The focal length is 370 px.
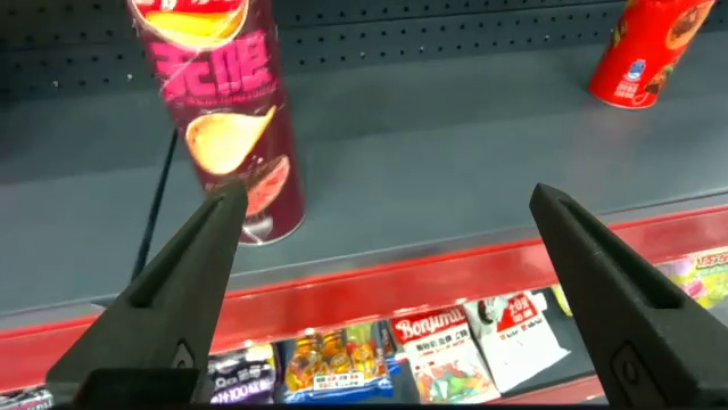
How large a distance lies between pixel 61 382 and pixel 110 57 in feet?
1.500

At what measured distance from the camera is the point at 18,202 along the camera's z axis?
29.5 centimetres

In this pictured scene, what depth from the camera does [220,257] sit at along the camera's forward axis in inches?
4.11

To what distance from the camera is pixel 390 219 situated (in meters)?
0.273

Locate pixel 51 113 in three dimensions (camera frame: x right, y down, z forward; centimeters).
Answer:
(-33.0, -10.3, 39.1)

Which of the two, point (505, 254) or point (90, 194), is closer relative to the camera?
point (505, 254)

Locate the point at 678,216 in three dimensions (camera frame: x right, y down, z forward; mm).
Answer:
(235, 5, 276)

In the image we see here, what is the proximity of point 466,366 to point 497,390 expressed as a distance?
61 millimetres

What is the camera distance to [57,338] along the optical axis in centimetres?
22.3

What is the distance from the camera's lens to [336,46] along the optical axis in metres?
0.447

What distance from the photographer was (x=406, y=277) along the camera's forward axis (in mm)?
249

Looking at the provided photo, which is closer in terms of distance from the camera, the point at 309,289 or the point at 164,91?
the point at 164,91

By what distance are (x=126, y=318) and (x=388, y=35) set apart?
17.73 inches

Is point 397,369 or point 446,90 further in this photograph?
point 397,369

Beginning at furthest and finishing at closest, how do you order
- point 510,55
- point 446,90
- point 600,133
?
point 510,55
point 446,90
point 600,133

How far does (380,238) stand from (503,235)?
8.6cm

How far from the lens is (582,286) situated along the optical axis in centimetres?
10.0

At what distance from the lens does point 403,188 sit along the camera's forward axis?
29.8 cm

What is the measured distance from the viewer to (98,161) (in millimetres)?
331

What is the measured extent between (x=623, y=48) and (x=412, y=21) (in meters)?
0.224

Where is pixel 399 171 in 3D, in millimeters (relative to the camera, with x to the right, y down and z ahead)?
(30, -33, 315)

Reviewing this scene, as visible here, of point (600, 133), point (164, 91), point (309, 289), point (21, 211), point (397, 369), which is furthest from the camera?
point (397, 369)

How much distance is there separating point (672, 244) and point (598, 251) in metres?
0.255
